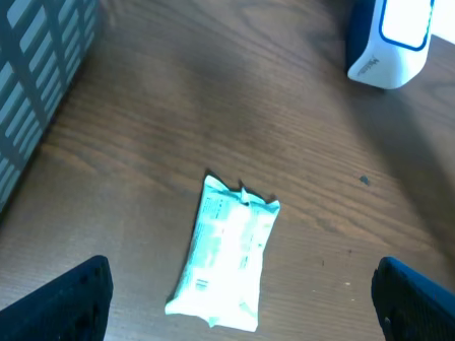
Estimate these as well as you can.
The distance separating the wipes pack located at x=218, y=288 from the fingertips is 22.5 centimeters.
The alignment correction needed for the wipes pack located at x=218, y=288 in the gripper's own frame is 1.9 centimeters to the left and 16.8 centimeters down.
